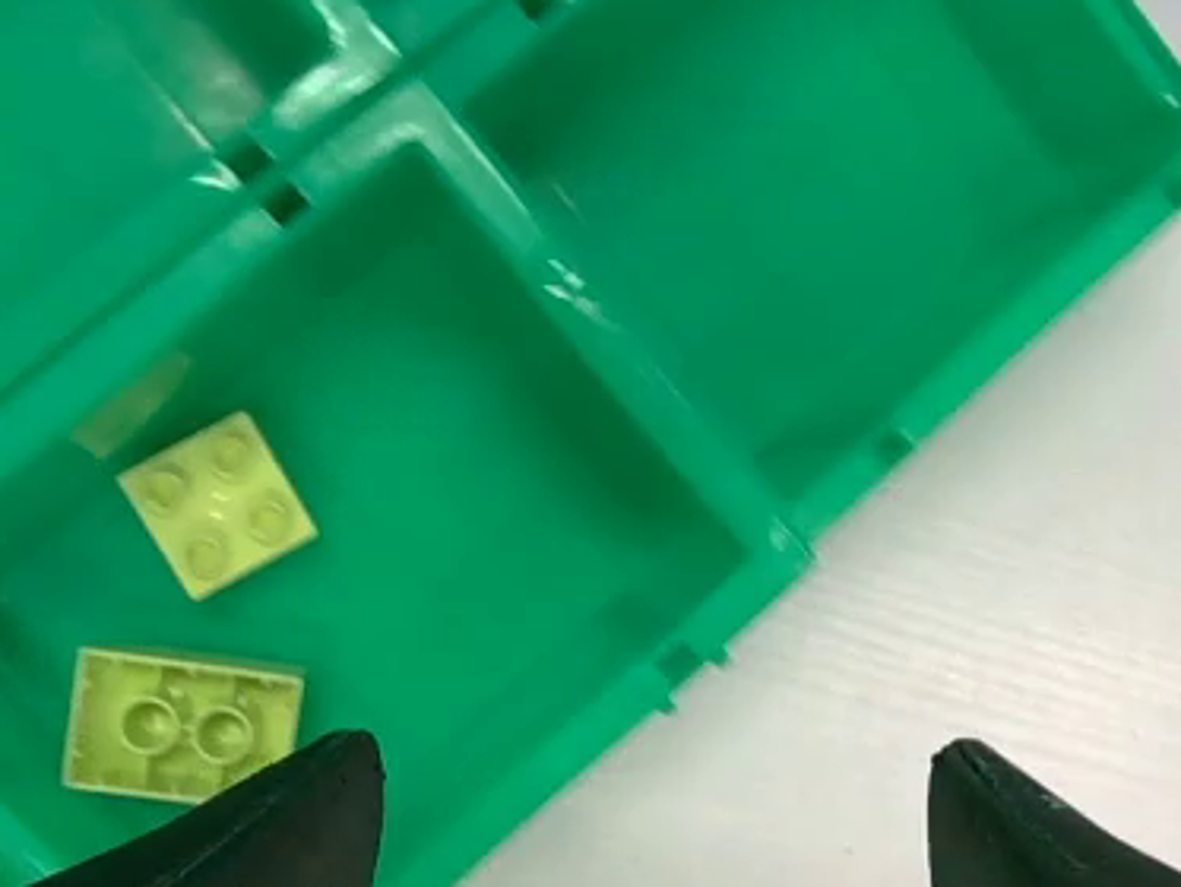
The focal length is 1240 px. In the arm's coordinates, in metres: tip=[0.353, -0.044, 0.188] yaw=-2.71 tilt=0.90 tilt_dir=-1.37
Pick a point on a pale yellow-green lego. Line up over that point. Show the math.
Pale yellow-green lego: pixel (213, 498)
Going straight down, the gripper lands at: (488, 676)
Offset right in the picture ≈ -0.062 m
Offset up in the picture ≈ 0.042 m
Picture right, in the arm's axes = (cos(yaw), sin(yaw)) = (cos(-2.71), sin(-2.71)) = (-0.908, -0.418)
Picture up, in the arm's axes = (-sin(yaw), cos(yaw)) = (0.418, -0.908)
Move = offset right × picture right + offset up × picture up = -0.062 × (-0.908, -0.418) + 0.042 × (0.418, -0.908) = (0.074, -0.012) m
Target = tip + move = (0.353, -0.044) + (0.074, -0.012) = (0.427, -0.056) m
Length of the move = √(0.074² + (-0.012)²) = 0.075 m
Lined up before moving (within 0.02 m)? 0.075 ≥ 0.02, so no
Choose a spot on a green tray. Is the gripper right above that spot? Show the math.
Green tray: pixel (599, 207)
Going straight down, the gripper lands at: (488, 676)
Offset right in the picture ≈ 0.028 m
Offset up in the picture ≈ 0.118 m
Picture right, in the arm's axes = (cos(yaw), sin(yaw)) = (cos(-2.71), sin(-2.71)) = (-0.908, -0.418)
Picture up, in the arm's axes = (-sin(yaw), cos(yaw)) = (0.418, -0.908)
Move = offset right × picture right + offset up × picture up = 0.028 × (-0.908, -0.418) + 0.118 × (0.418, -0.908) = (0.024, -0.119) m
Target = tip + move = (0.353, -0.044) + (0.024, -0.119) = (0.377, -0.163) m
Length of the move = √(0.024² + (-0.119)²) = 0.121 m
Lined up (within 0.02 m)? 0.121 ≥ 0.02, so no
